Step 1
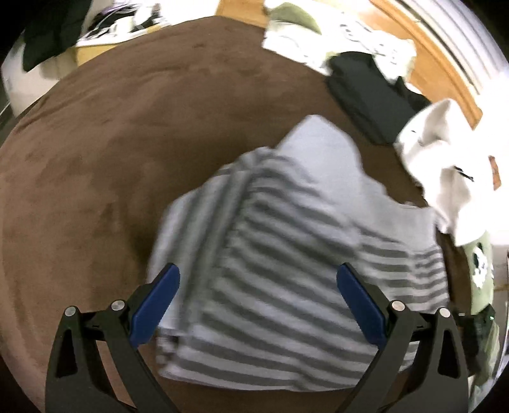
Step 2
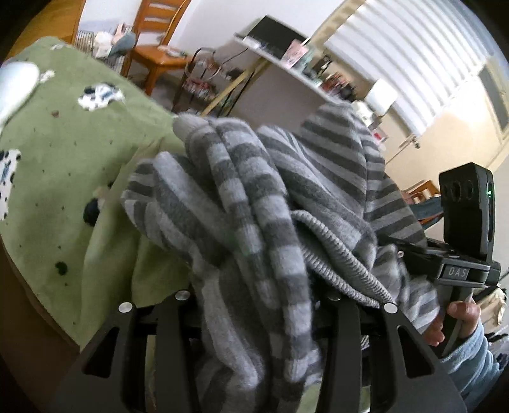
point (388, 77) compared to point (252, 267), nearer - point (252, 267)
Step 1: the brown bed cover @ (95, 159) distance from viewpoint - 15 centimeters
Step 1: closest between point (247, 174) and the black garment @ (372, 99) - point (247, 174)
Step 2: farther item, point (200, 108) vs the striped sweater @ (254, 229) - point (200, 108)
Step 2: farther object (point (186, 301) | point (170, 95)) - point (170, 95)
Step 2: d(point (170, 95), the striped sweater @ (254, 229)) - 168 centimeters
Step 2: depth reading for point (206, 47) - 108 centimeters
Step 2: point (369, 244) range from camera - 9 centimeters
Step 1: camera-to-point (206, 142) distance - 21 centimeters
